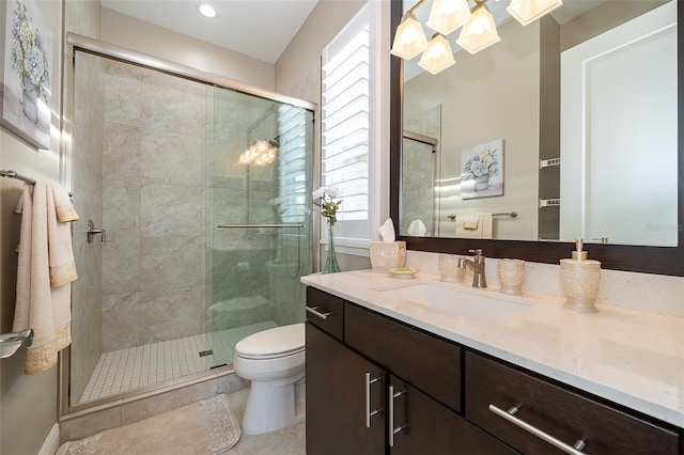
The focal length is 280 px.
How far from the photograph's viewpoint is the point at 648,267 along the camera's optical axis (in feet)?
2.46

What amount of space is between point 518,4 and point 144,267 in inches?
117

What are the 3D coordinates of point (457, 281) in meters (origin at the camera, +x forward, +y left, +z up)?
(1.16, -0.48, -0.22)

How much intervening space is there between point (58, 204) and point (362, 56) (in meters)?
1.64

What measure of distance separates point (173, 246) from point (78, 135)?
3.80ft

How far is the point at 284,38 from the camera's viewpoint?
8.17 ft

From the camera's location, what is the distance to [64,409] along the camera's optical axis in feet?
4.66

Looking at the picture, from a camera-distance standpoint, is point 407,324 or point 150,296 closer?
point 407,324

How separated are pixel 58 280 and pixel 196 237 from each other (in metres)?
1.60

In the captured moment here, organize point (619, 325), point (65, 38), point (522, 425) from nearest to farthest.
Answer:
point (522, 425)
point (619, 325)
point (65, 38)

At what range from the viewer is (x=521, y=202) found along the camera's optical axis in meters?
1.05

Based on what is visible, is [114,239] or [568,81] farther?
[114,239]

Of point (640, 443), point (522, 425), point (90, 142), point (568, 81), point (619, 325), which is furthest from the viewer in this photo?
point (90, 142)

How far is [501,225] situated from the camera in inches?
43.3

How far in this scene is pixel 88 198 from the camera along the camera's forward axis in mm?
1831

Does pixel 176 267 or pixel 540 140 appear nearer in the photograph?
pixel 540 140

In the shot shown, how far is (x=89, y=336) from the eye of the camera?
1.84 metres

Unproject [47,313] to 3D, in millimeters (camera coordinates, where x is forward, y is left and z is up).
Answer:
(993, 1044, -305)

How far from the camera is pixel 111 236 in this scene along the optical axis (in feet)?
7.48

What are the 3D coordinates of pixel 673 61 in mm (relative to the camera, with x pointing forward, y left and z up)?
(737, -874, 437)

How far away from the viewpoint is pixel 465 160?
1.23m

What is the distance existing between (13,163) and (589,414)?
1.70 meters

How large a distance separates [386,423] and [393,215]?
981 millimetres
